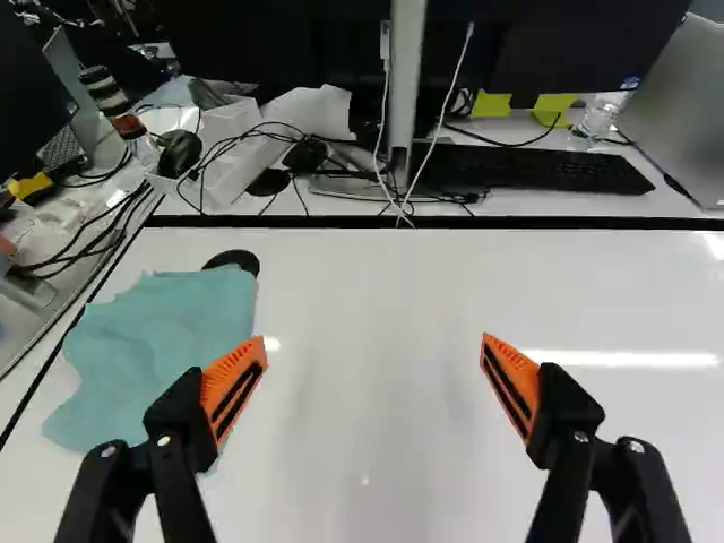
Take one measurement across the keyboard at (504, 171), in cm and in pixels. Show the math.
Real size ~ 41.1 cm
Edges: (425, 167), (648, 180)
Apparent size = sqrt((648 - 425)**2 + (180 - 167)**2) = 223 px
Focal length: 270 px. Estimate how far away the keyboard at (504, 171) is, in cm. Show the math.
Depth = focal length * real size / apparent size = 270 * 41.1 / 223 = 49.8 cm
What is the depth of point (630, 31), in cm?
36.9
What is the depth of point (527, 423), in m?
0.125
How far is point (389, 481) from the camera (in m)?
0.257
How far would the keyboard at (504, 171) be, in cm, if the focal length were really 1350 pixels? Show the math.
Depth = focal length * real size / apparent size = 1350 * 41.1 / 223 = 248.8 cm
